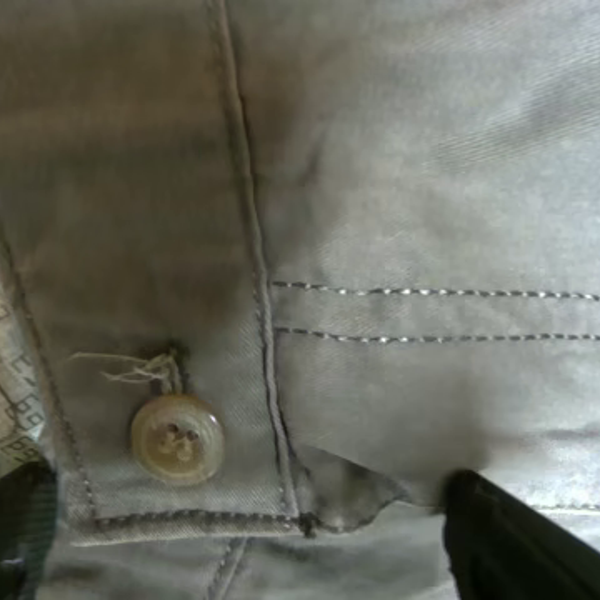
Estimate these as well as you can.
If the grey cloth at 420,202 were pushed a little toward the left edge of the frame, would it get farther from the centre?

no

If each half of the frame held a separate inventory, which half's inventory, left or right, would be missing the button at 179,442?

right

